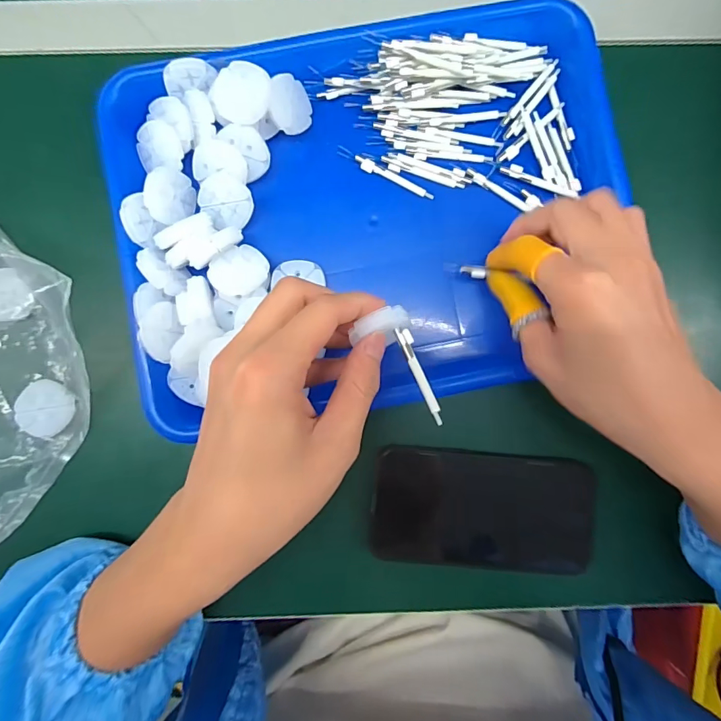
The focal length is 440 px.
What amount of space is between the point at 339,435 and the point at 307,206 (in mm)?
163

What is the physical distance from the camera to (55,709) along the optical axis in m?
0.240

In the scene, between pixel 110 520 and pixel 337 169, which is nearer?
pixel 337 169

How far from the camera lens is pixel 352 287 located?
294 millimetres

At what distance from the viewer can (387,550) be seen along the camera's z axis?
554mm

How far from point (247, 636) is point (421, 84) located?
431mm

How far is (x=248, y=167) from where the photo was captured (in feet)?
0.925

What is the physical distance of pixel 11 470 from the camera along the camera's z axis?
0.308 meters

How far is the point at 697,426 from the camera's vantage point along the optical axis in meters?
0.212

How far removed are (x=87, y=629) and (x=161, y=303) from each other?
17.7 centimetres

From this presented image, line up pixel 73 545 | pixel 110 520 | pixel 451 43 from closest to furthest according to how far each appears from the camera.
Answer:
pixel 451 43 < pixel 73 545 < pixel 110 520

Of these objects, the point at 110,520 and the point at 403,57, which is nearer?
the point at 403,57

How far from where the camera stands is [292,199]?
0.955 feet

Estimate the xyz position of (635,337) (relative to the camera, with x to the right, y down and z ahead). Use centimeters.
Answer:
(13.2, -1.1, 20.2)

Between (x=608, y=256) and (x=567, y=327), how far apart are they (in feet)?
0.139

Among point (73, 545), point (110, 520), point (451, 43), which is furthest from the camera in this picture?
point (110, 520)

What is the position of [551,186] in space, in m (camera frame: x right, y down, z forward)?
(0.132, -0.121, 0.287)

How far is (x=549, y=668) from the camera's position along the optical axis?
1.193ft

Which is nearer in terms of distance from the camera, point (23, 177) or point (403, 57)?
point (403, 57)

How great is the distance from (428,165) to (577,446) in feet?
0.708

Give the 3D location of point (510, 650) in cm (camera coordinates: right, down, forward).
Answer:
(12.7, 24.1, 37.7)

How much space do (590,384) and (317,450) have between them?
0.451ft

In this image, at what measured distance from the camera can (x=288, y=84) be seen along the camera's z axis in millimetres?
273
